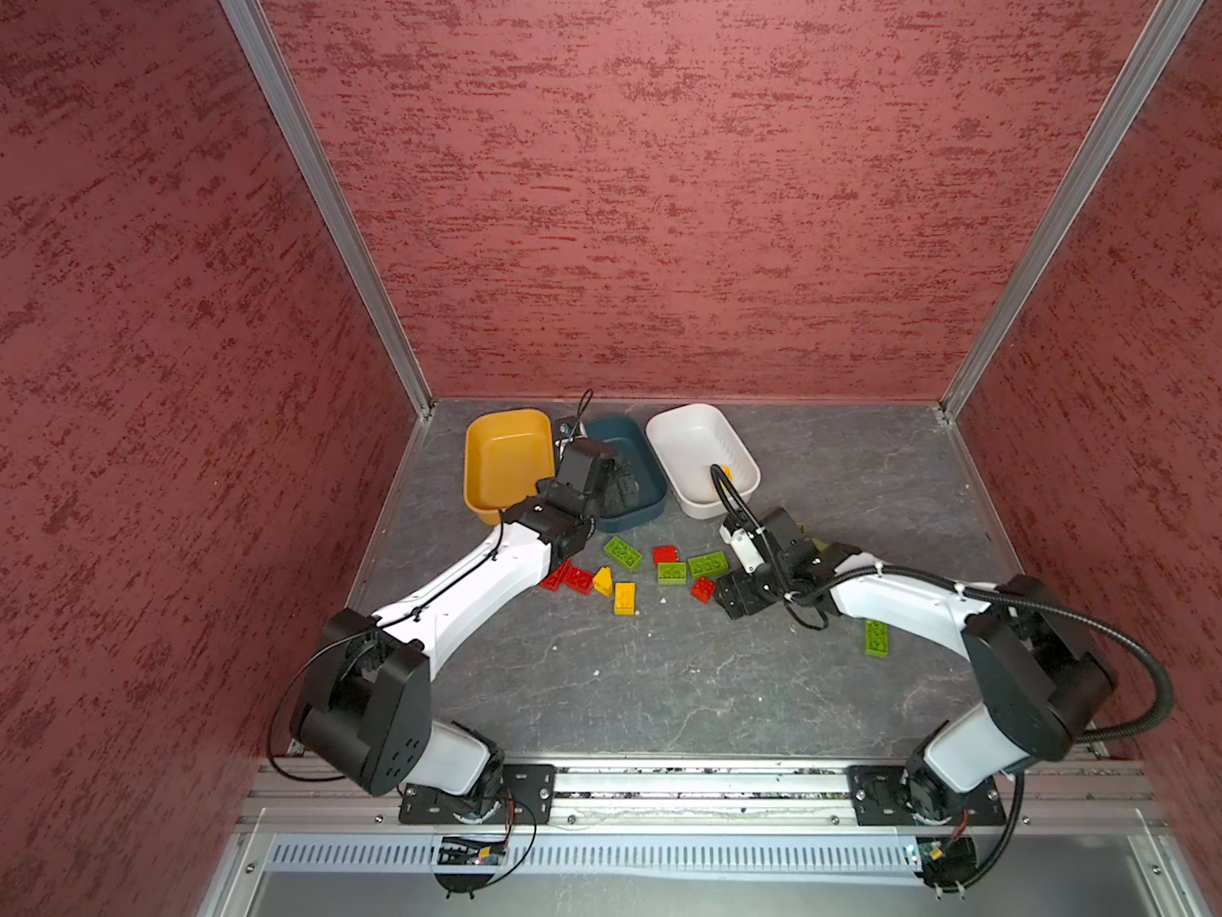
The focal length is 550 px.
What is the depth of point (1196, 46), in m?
0.709
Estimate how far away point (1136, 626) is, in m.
0.788
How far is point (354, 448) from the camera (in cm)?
101.3
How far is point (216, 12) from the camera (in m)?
0.700
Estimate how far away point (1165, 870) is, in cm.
71.4
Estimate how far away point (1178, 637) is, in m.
0.729
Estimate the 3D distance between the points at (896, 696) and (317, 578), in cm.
93.4
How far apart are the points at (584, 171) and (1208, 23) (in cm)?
83.5
